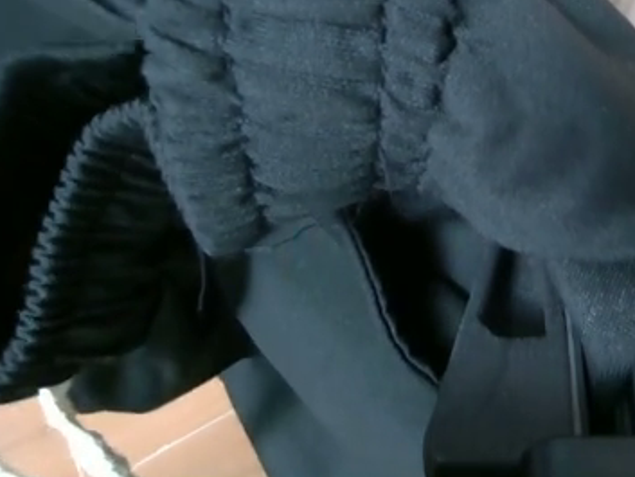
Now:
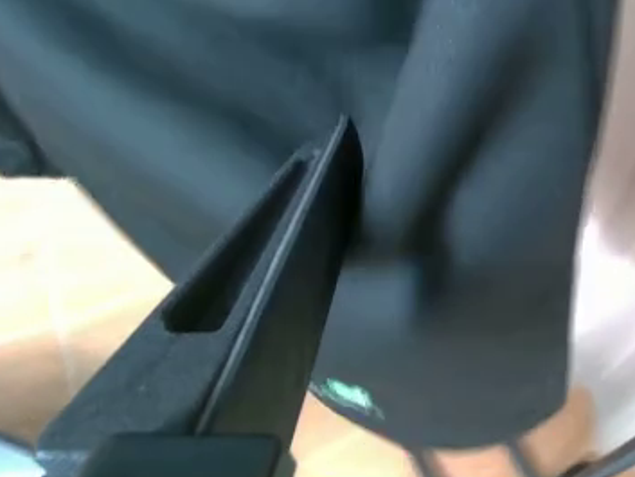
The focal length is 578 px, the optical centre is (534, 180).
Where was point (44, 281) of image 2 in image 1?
[34, 461]
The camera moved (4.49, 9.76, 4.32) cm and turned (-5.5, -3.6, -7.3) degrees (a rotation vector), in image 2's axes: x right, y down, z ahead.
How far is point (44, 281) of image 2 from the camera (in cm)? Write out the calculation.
Match in image 1: (34, 461)
Lens distortion: too large to triangulate
Depth: about 108.1 cm
